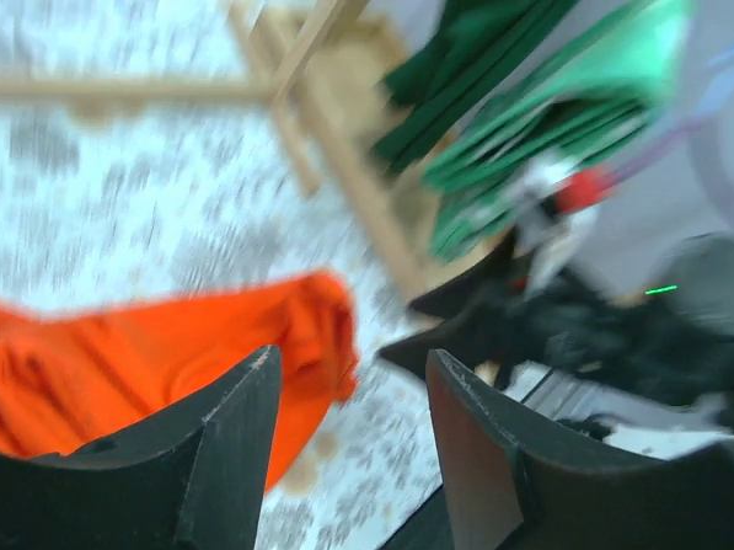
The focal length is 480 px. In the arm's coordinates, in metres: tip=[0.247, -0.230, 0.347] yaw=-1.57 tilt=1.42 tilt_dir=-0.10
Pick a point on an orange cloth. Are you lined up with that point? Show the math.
Orange cloth: at (64, 382)
Spot straight below the gripper: (126, 483)
Error right in the image ≈ -0.068 m
Error up in the image ≈ 0.041 m
Image right, in the arm's axes = (cos(yaw), sin(yaw)) = (cos(-1.57), sin(-1.57)) = (0.001, -1.000)
Image up, in the arm's axes = (-sin(yaw), cos(yaw)) = (1.000, 0.001)
Move = error right × image right + error up × image up = -0.068 × (0.001, -1.000) + 0.041 × (1.000, 0.001) = (0.041, 0.068) m
Goal = tip + move = (0.247, -0.230) + (0.041, 0.068) = (0.288, -0.162) m
Length of the move = √(0.041² + 0.068²) = 0.079 m
Lined up (within 0.02 m)? 0.079 ≥ 0.02, so no
